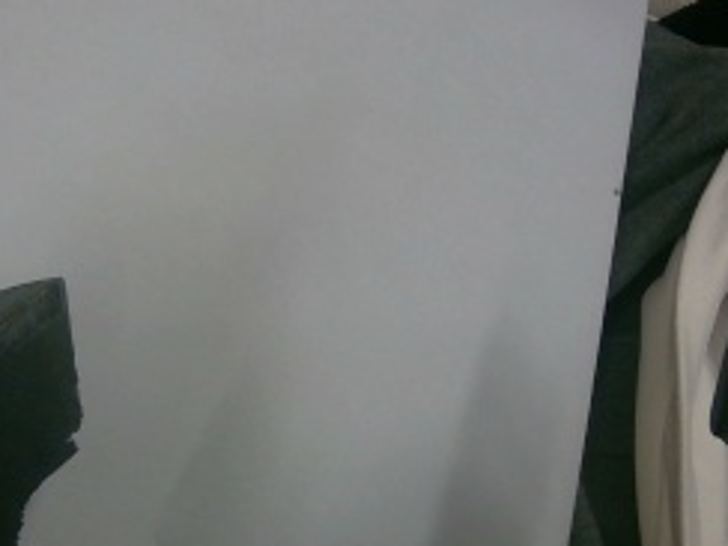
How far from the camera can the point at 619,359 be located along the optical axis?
7.63 inches

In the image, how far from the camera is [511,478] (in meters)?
0.134

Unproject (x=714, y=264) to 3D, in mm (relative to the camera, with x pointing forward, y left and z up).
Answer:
(195, -103, 3)

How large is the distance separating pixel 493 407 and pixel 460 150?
0.236 feet

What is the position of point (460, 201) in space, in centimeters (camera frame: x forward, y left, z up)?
(16.9, -2.5, 1.8)

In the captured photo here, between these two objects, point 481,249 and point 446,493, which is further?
point 481,249

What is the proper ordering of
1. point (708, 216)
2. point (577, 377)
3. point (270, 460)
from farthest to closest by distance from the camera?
point (708, 216) → point (577, 377) → point (270, 460)

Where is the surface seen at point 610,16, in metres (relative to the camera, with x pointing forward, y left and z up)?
(0.220, -0.082, 0.085)

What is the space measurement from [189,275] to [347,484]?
5.7 cm

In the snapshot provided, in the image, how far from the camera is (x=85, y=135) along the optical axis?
0.158 m

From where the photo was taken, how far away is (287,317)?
143mm

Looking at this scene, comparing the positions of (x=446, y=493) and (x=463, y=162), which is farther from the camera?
(x=463, y=162)

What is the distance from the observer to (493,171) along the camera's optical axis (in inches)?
6.92

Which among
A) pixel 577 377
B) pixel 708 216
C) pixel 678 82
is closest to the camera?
pixel 577 377

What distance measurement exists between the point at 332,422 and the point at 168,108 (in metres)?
0.092

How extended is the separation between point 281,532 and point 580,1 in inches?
7.61

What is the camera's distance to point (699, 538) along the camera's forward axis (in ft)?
0.512

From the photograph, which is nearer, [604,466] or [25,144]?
[25,144]

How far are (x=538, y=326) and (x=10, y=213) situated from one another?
124 millimetres

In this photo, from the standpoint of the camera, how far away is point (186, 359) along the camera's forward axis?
134 millimetres

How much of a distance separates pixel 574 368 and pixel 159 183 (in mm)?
107

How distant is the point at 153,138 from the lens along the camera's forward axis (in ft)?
0.527

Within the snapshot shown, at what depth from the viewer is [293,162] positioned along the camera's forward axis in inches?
6.51
